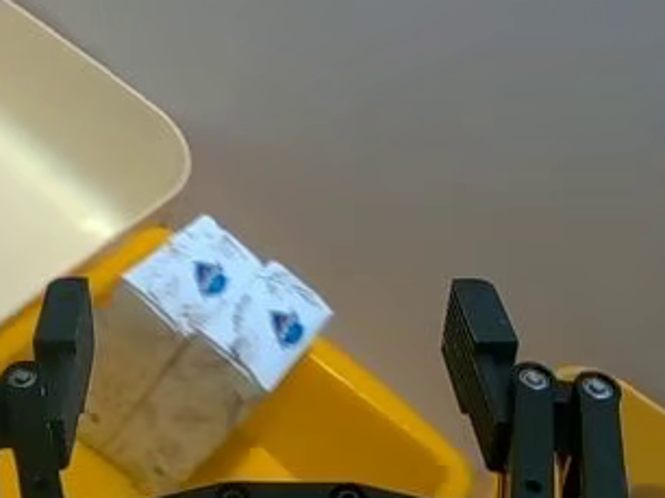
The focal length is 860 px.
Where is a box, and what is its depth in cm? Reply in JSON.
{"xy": [203, 266], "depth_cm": 34.7}
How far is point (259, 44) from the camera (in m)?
0.419
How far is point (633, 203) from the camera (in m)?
0.342
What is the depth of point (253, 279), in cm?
35.4
